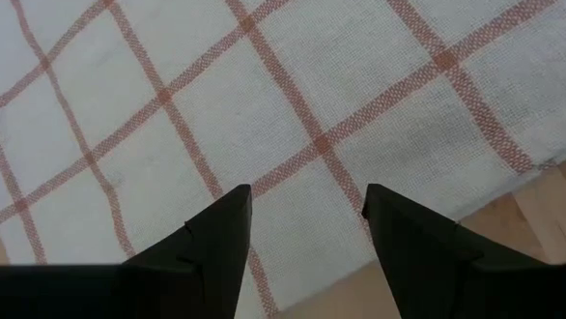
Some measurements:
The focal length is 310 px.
**The cloth at (264, 97), left or right of the fingertips, and how much? Round it.**
left by 2 centimetres

**If I'm looking through this camera, how far away is the cloth at (264, 97)? Round it.**
roughly 15 centimetres

